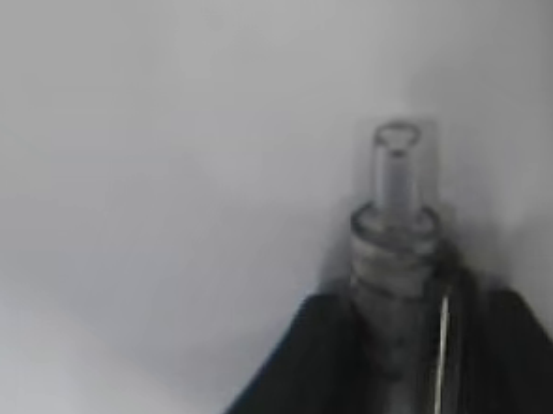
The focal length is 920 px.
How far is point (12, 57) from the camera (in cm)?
10.7
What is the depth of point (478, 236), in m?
0.116
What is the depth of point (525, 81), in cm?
10.7
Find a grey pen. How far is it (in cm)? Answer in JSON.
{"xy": [403, 293], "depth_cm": 10.6}
